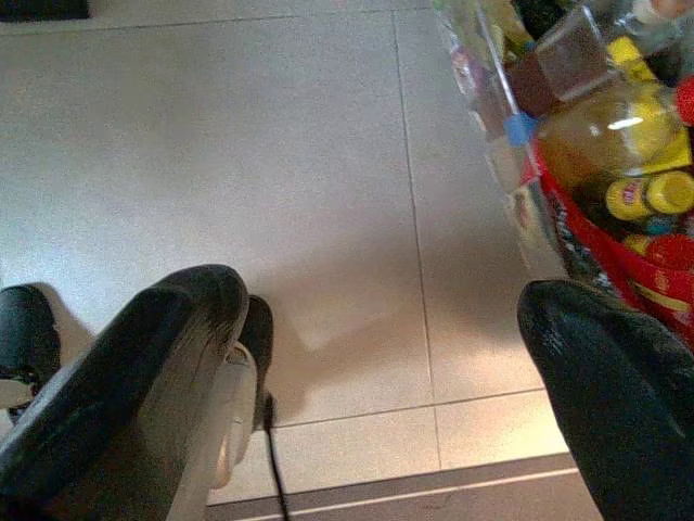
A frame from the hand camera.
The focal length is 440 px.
Compute the depth of pixel [27, 190] in camera coordinates. Round it. Reply in plain English.
Answer:
23 inches from the camera.
camera to pixel [363, 202] distance pls
Round it. Reply in plain English.
Answer:
Roughly 25 inches.
Report the depth value at pixel [97, 70]. Round it. Reply in plain English.
Answer:
Its depth is about 23 inches.
Depth ordering question: pixel [328, 147] in front of pixel [625, 477] relative to the camera?
Answer:
Nope.
